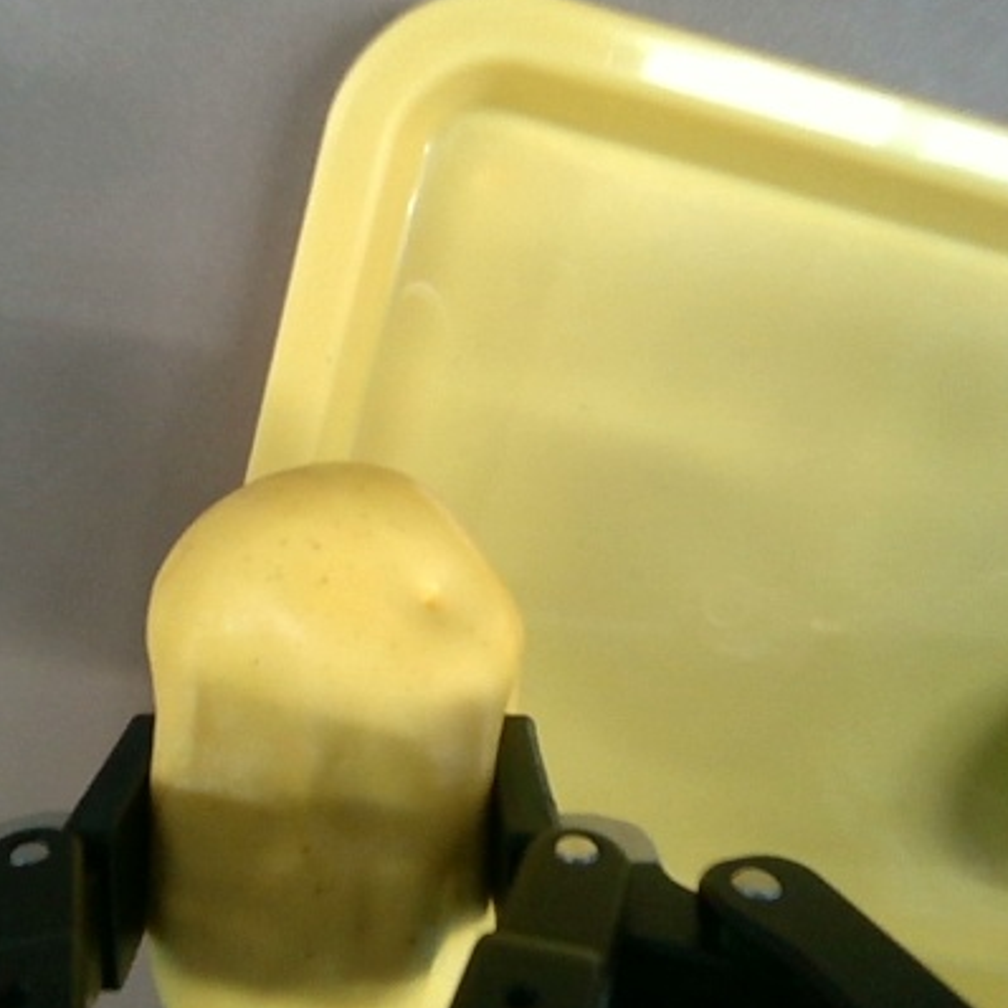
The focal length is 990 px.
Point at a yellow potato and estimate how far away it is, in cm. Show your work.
Position in the image: (330, 629)
Edge pixels: (155, 749), (495, 749)
Apparent span = 495 - 155 = 340 px
Actual span ≈ 4.6 cm
Depth = focal length × actual span / apparent span = 990 × 4.6 / 340 = 13.4 cm
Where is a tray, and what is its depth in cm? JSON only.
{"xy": [793, 371], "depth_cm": 25.1}
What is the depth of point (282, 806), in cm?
12.7
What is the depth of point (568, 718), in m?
0.284
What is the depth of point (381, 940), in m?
0.128
